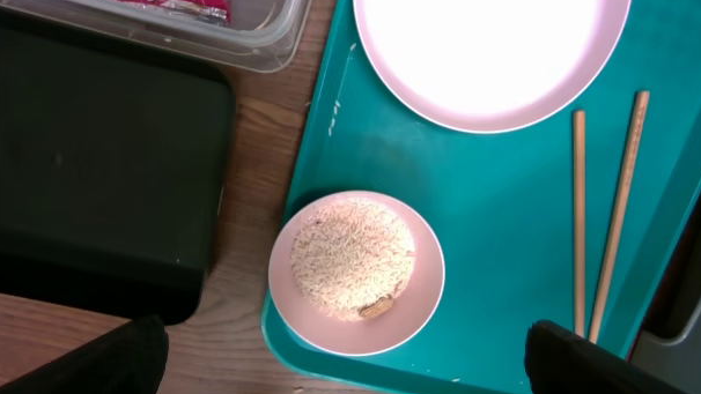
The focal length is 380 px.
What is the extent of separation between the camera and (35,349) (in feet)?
1.017

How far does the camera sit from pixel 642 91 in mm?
280

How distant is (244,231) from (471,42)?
0.730 feet

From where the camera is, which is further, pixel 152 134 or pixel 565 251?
pixel 565 251

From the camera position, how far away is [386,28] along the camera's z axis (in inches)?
10.45

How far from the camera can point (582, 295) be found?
311 millimetres

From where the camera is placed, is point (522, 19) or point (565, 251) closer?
point (522, 19)

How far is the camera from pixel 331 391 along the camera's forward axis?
0.329 metres

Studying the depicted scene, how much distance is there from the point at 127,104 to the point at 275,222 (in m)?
0.138

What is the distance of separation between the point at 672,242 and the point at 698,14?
0.558 ft

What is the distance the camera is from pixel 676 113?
0.289 metres

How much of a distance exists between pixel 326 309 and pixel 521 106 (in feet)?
0.696

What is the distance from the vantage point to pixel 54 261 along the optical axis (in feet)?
0.959

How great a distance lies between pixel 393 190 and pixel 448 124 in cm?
6.4

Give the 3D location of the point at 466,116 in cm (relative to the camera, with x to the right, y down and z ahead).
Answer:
(8.6, -6.0, 27.9)

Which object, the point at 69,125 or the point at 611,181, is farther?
the point at 611,181

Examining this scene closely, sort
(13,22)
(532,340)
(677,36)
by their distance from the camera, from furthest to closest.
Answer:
(677,36) → (13,22) → (532,340)

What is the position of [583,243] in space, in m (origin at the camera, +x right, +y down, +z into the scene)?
(0.188, 0.037, 0.302)

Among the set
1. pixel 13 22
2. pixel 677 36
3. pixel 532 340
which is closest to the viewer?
pixel 532 340

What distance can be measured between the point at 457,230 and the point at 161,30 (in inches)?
10.39

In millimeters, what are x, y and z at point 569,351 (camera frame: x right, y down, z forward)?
(46, 32, 78)

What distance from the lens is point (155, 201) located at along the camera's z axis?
286 mm

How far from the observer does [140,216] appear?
288 millimetres
